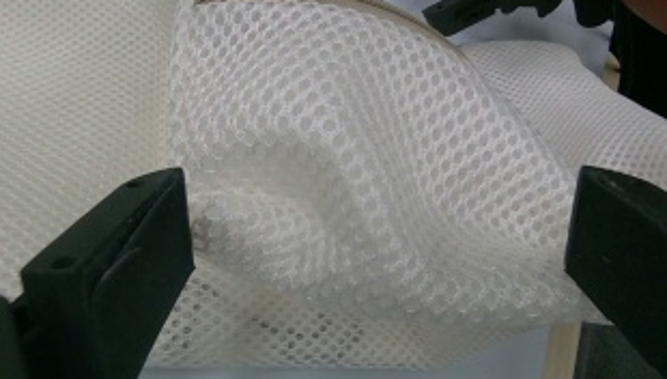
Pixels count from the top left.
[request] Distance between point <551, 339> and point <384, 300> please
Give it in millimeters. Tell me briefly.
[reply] The vector from point <551, 339> to point <384, 300> has a length of 141 millimeters.
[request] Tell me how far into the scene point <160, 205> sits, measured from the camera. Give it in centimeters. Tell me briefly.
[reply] The distance between the lens and point <160, 205> is 8.8 centimeters.
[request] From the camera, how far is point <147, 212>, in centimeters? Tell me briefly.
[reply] Point <147, 212> lies at roughly 8.4 centimeters from the camera.
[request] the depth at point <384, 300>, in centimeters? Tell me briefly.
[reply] The estimated depth of point <384, 300> from the camera is 13.9 centimeters.
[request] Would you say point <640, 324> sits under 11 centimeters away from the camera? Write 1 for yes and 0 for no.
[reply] 1
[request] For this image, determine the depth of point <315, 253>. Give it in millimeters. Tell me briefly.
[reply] In camera coordinates, point <315, 253> has a depth of 139 millimeters.
